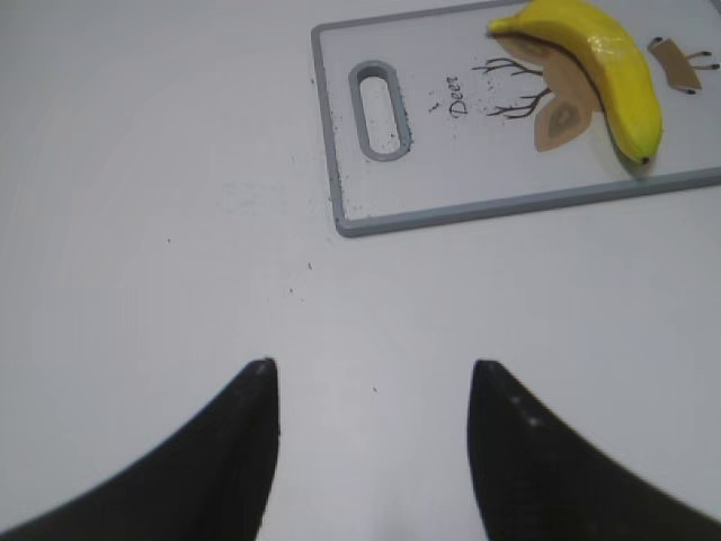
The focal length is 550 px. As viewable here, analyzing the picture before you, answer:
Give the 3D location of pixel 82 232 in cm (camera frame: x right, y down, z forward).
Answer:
(-21.4, -1.6, 42.6)

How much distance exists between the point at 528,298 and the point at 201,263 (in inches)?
9.09

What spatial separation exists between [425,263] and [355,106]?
156mm

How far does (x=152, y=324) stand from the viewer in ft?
1.252

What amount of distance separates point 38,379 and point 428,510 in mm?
265

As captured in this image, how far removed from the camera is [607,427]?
1.048 ft

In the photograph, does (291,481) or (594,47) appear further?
(594,47)

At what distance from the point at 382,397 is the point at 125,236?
231 mm

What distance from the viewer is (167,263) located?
1.330ft

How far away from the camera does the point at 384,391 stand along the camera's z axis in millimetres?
343

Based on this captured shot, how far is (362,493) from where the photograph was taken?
0.315 metres

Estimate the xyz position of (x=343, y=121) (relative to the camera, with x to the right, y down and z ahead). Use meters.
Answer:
(-0.016, -0.109, 0.452)

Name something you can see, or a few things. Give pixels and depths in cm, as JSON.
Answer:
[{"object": "board", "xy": [473, 191], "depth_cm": 40.4}, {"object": "banana", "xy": [596, 61], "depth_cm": 42.2}]

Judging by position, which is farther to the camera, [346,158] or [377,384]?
[346,158]

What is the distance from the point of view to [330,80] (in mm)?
476

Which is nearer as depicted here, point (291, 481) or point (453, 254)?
point (291, 481)

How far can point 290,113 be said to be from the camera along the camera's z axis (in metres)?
0.468

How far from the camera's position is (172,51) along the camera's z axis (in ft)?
1.714
